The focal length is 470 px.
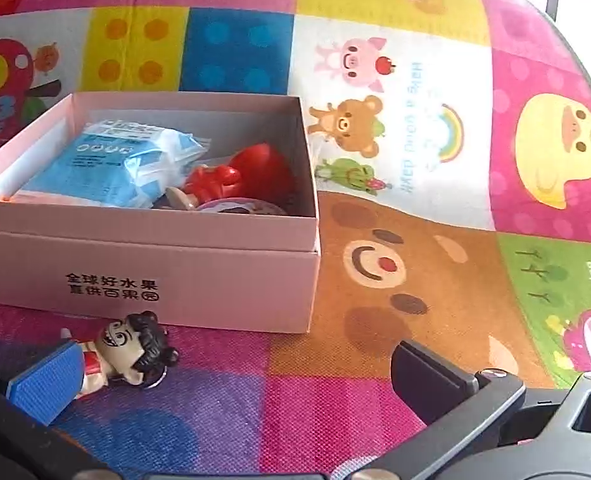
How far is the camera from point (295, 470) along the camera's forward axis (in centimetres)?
17.4

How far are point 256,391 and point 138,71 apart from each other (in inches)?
12.91

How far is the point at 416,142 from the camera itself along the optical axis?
1.380 ft

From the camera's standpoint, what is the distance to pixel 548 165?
0.427m

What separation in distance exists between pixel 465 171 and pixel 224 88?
0.776ft

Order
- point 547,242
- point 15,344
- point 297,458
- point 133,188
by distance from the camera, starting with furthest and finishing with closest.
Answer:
point 547,242, point 133,188, point 15,344, point 297,458

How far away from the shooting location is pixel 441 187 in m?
0.419

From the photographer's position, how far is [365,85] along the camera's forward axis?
0.417m

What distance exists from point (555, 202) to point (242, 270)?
357mm

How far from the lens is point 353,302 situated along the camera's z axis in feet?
0.877

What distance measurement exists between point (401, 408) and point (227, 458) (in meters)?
0.082

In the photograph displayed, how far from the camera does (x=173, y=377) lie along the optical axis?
8.21 inches

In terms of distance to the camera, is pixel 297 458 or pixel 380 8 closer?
pixel 297 458

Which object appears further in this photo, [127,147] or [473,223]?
[473,223]

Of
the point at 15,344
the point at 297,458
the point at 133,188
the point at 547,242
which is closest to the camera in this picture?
the point at 297,458

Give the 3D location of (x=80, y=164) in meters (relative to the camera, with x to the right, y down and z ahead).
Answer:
(-0.130, -0.046, 0.264)

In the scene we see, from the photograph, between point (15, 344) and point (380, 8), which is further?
point (380, 8)

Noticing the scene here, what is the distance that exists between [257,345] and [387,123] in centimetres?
26.7

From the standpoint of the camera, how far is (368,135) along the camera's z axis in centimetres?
42.1

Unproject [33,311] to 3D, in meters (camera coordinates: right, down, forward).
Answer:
(-0.144, 0.041, 0.232)

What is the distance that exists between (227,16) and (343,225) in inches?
9.17

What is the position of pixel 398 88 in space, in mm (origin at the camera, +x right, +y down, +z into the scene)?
(98, -139, 417)

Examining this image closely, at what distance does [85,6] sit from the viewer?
15.82 inches
